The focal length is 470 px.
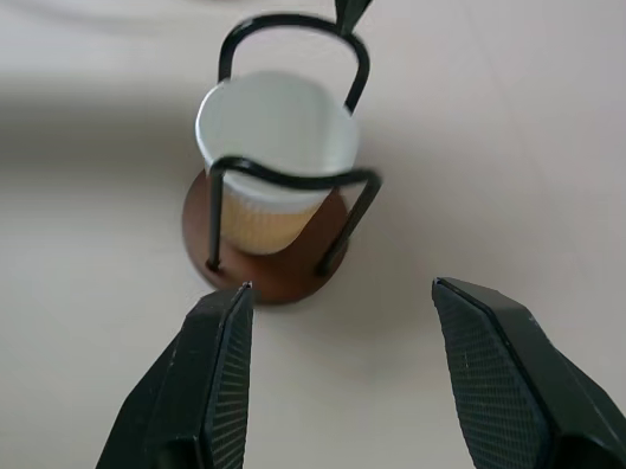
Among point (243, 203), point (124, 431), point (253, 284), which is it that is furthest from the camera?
point (253, 284)

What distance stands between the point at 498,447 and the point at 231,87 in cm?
18.3

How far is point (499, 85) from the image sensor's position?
38.7 cm

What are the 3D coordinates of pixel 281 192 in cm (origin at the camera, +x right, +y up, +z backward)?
(-1.3, 1.7, -19.3)

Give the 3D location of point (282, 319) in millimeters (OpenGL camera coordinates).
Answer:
(-18, -49, -269)

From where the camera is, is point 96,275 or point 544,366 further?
point 96,275

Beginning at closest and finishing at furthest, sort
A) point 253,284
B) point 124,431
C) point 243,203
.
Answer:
point 124,431 → point 243,203 → point 253,284

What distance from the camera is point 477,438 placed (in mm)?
83

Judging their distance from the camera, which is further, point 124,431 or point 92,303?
point 92,303

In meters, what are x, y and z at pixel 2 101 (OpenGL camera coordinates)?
(-0.190, 0.082, -0.274)

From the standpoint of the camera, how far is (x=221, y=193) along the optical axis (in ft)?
0.632

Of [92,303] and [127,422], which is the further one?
[92,303]

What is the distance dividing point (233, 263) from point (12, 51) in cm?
20.1

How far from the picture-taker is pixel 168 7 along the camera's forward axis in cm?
32.7

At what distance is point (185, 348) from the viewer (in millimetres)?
72

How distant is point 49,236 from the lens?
0.827 ft

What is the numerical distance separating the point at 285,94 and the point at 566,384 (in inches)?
7.52

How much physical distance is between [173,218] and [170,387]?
21.9 cm

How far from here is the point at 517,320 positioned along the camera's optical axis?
78mm

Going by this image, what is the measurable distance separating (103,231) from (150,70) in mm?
117

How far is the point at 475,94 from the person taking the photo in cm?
37.7

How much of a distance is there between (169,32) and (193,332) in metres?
0.301

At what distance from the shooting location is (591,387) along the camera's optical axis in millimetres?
67
